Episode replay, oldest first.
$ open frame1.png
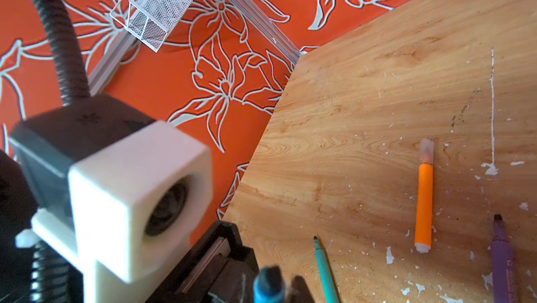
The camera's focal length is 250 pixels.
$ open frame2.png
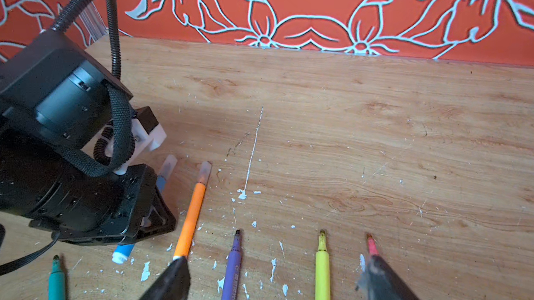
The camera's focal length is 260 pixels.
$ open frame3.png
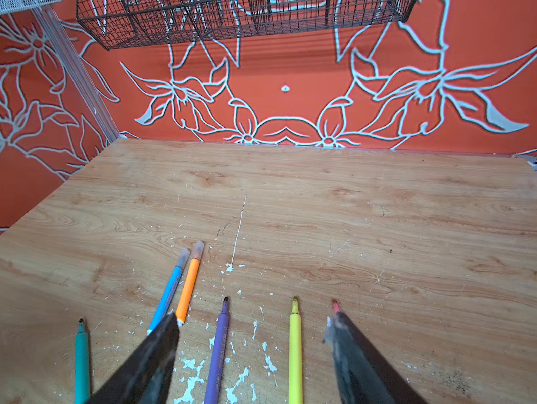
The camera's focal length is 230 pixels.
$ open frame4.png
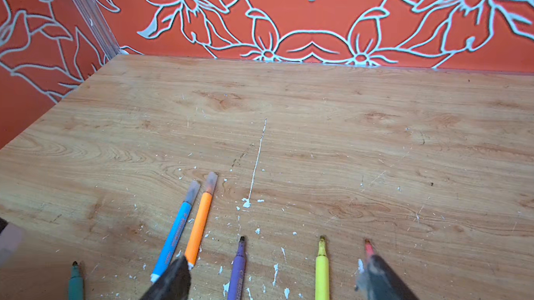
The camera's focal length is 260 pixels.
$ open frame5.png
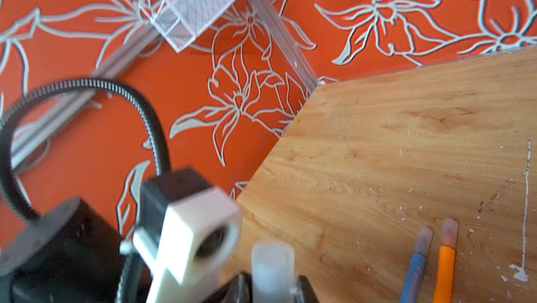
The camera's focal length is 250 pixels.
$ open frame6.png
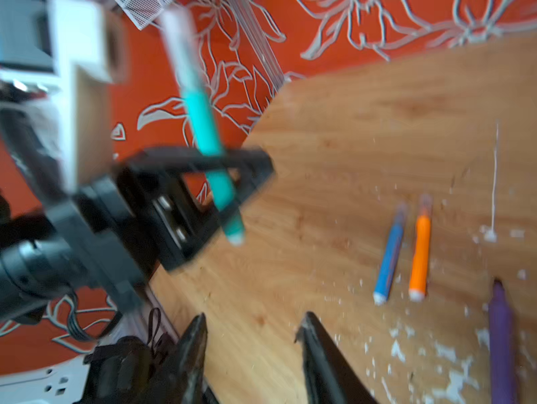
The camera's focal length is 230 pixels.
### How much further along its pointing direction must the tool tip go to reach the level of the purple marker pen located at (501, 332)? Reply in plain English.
68 mm more.

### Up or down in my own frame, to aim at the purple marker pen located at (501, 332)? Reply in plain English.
Down, toward the purple marker pen located at (501, 332).

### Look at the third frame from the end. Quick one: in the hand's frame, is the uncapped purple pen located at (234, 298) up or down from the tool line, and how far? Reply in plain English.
You need 209 mm down.

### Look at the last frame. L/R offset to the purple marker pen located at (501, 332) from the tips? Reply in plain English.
230 mm right, more or less.

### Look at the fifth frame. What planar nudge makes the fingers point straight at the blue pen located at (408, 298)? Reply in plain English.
You'd go 162 mm right and 188 mm down.

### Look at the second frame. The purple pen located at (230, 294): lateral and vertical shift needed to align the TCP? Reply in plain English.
I'd say 47 mm left and 189 mm down.

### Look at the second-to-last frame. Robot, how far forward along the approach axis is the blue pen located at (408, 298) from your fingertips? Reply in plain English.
The blue pen located at (408, 298): 121 mm.

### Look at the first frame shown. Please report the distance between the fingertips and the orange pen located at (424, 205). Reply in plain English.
264 mm away.

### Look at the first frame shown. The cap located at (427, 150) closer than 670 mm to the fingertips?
Yes

